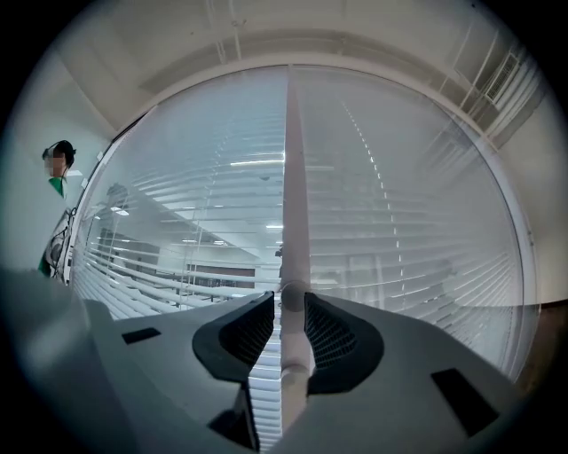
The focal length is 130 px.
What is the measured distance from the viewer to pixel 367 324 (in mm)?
57

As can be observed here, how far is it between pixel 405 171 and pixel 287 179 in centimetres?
23.3

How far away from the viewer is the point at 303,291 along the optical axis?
130mm

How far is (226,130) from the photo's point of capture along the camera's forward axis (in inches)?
10.98

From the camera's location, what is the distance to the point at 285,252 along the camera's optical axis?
0.147m

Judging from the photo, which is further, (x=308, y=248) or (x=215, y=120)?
(x=215, y=120)

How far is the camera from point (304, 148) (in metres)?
0.209

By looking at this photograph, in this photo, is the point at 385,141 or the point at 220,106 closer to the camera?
the point at 385,141

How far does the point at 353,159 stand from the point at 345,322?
0.240 metres

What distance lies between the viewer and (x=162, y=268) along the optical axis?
6.99 inches

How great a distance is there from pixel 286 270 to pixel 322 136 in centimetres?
24.4

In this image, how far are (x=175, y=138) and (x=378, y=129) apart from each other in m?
0.559

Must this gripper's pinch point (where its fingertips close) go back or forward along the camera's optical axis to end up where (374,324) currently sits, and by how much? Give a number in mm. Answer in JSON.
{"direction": "back", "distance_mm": 52}

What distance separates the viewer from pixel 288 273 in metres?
0.138

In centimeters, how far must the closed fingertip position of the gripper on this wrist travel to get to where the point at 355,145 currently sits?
27.4

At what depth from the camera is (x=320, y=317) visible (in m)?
0.090

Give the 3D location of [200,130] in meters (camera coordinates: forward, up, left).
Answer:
(0.293, 0.267, 0.238)

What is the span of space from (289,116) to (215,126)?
208 millimetres

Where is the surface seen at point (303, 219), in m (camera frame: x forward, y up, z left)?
(0.159, 0.007, -0.023)

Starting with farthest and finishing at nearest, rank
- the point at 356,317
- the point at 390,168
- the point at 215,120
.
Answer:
the point at 215,120 → the point at 390,168 → the point at 356,317

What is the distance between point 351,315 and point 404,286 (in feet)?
0.469

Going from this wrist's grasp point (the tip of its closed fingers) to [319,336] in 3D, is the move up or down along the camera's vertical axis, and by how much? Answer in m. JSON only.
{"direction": "down", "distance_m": 0.037}

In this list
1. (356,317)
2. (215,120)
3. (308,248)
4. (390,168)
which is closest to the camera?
(356,317)

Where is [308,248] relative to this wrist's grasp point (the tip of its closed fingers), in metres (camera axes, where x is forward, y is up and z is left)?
(0.040, 0.027, -0.033)

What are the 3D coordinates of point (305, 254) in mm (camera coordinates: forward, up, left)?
(144, -31, -23)

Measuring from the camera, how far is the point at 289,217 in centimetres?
16.2
